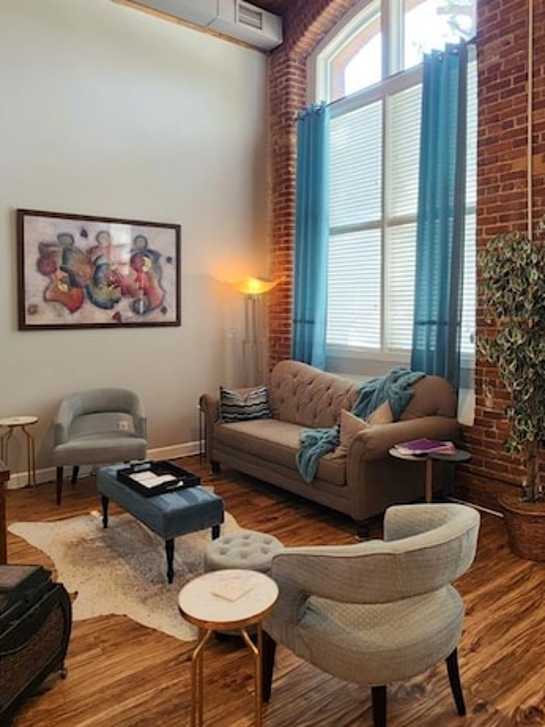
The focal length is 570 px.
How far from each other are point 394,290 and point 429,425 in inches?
58.6

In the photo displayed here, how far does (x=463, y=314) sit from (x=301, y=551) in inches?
113

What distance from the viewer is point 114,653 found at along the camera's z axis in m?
2.61

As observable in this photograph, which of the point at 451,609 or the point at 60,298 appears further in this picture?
the point at 60,298

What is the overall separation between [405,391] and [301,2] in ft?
13.2

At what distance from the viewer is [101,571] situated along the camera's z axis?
3.33 metres

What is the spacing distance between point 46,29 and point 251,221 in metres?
2.42

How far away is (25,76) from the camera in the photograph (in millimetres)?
4538

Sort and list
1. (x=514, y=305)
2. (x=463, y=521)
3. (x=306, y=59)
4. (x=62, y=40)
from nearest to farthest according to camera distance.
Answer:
(x=463, y=521) → (x=514, y=305) → (x=62, y=40) → (x=306, y=59)

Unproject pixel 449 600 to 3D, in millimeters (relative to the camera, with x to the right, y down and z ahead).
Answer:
(648, 843, 2105)

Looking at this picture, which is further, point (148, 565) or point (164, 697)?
point (148, 565)

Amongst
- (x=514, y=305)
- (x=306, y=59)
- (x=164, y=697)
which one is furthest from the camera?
(x=306, y=59)

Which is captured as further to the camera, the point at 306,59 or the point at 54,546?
the point at 306,59

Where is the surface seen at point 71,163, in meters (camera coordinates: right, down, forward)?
(-1.66, -1.69, 4.79)

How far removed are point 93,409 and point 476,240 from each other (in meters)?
3.32

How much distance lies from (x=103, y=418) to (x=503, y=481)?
311 centimetres

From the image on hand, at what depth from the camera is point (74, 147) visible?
15.7 ft

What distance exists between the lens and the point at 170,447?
18.2 feet

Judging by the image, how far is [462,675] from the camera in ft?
7.80

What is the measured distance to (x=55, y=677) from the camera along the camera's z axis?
8.10 feet

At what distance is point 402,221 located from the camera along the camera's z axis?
15.8 ft

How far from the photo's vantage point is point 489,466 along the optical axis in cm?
398

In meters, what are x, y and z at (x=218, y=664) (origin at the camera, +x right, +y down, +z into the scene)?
(-0.21, 1.25, 2.54)
